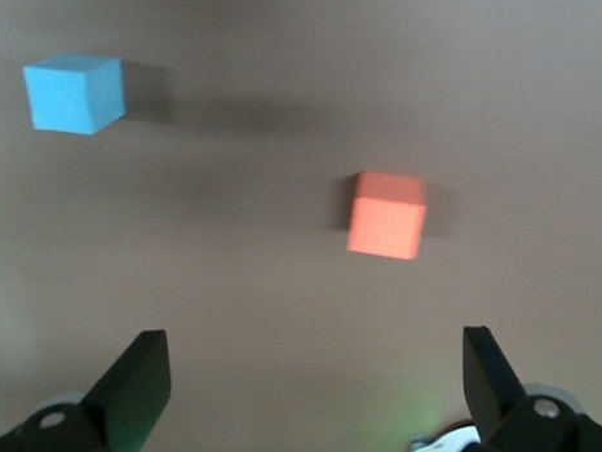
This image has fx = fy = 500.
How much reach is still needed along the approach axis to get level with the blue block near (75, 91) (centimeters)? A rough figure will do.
29cm.
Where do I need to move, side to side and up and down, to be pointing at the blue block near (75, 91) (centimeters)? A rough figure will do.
23cm to the left, 8cm up.
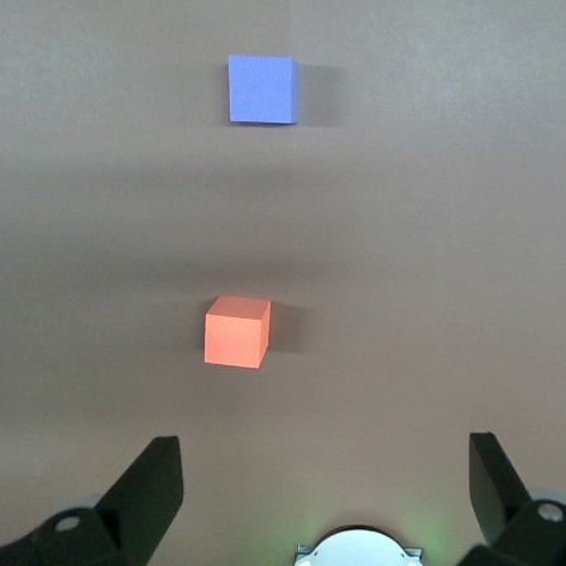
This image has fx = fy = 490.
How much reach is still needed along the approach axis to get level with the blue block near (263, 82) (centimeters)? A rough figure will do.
32cm.
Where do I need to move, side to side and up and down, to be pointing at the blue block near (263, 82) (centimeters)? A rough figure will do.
8cm to the left, 20cm up.
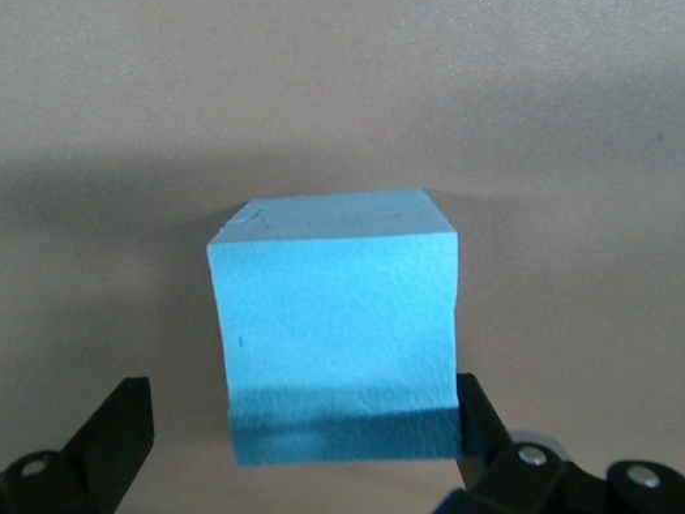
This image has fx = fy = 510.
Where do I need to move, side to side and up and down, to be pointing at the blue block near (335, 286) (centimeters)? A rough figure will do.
1cm to the right, 5cm up.
